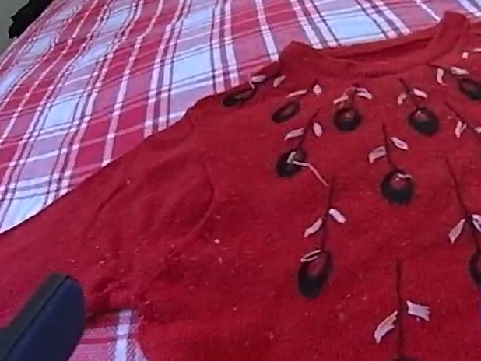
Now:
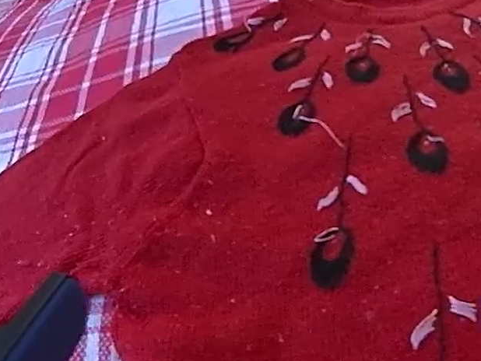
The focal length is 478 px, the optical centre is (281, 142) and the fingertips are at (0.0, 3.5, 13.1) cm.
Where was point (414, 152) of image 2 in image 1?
[386, 187]
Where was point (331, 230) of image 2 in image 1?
[314, 252]
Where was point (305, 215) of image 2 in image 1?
[294, 241]
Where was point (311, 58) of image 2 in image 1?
[305, 111]
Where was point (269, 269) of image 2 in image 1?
[265, 284]
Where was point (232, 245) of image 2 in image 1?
[235, 266]
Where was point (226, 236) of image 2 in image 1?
[230, 259]
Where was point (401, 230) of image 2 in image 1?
[371, 250]
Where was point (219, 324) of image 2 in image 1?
[224, 326]
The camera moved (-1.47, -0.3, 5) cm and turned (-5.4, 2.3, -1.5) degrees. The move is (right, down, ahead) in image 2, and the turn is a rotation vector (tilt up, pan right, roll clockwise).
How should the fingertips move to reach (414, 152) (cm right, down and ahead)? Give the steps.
Match in image 1: (386, 187)
Lens distortion: small
Corrected for the turn = (386, 187) rotated by (5.4, -2.3, 1.5) degrees = (365, 144)
Parallax in x = 365 - 414 = -49 px
Pixels from centre = 365 - 281 = 84 px
Depth = (focal length · move right - pixels from centre · move ahead) / parallax = (478 · (-1.47) - 84 · 5) / (-49) = (-702.66 - 420) / (-49) = -1122.66 / (-49) = 22.9 cm
Right of the camera ≈ 6.6 cm
Down from the camera ≈ 0.5 cm
Offset = (right, down, depth) - fingertips = (6.6, 0.5, 22.9) - (0.0, 3.5, 13.1) = (6.6, -3.0, 9.8) cm
Between the fingers? no
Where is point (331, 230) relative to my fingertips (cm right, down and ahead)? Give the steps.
Match in image 1: (314, 252)
Lens distortion: small
Corrected for the turn = (314, 252) rotated by (5.4, -2.3, 1.5) degrees = (292, 206)
Parallax in x = 292 - 331 = -39 px
Pixels from centre = 292 - 281 = 11 px
Depth = (focal length · move right - pixels from centre · move ahead) / parallax = (478 · (-1.47) - 11 · 5) / (-39) = (-702.66 - 55) / (-39) = -757.66 / (-39) = 19.4 cm
Right of the camera = (x - centre x) · depth / focal length = (331 - 281) · 19.4 / 478 = 2.0 cm
Down from the camera = (y - centre y) · depth / focal length = (230 - 142) · 19.4 / 478 = 3.6 cm
Offset = (right, down, depth) - fingertips = (2.0, 3.6, 19.4) - (0.0, 3.5, 13.1) = (2.0, 0.1, 6.3) cm
Between the fingers? no
